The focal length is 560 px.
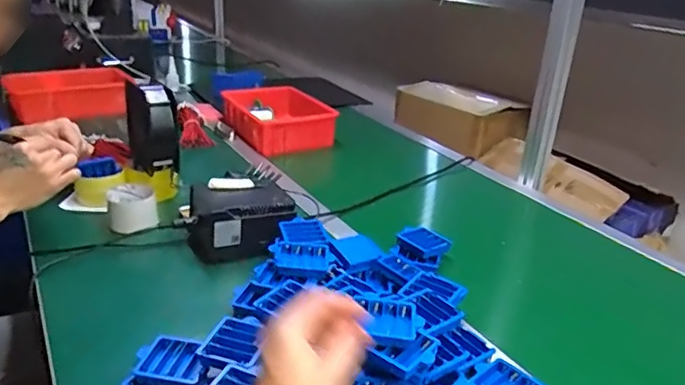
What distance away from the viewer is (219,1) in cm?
232.2

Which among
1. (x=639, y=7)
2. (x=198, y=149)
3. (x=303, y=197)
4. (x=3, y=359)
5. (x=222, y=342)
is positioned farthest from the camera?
(x=639, y=7)

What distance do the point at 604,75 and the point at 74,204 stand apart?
1.351 meters

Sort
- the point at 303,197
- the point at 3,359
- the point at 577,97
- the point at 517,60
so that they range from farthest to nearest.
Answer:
the point at 517,60 > the point at 577,97 > the point at 303,197 > the point at 3,359

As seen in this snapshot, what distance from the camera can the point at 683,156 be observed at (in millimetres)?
1467

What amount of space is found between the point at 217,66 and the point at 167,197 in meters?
1.624

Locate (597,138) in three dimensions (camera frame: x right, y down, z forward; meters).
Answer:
(0.728, -0.155, 1.582)

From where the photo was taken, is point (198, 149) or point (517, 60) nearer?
point (198, 149)

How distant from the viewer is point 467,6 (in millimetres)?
2269

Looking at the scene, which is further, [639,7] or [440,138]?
[440,138]

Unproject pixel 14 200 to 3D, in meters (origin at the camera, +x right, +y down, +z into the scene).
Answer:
(-0.465, 0.011, 0.786)

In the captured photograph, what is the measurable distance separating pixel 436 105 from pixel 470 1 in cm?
57.2

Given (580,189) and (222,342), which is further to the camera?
(580,189)

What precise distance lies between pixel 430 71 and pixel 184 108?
4.629 feet

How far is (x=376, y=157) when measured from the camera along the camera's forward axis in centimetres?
201.7

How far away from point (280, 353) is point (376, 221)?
6.130 ft

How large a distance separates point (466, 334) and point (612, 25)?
1128 mm

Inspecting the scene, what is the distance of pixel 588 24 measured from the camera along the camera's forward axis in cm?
147.8

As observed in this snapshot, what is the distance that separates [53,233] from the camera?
91.2 cm

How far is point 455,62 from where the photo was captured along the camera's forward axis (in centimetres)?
243.8

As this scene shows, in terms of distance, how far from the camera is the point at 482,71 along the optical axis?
239.8cm

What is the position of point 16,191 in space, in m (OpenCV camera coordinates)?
(-0.461, -0.002, 0.785)

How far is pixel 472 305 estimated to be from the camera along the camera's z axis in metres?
1.356
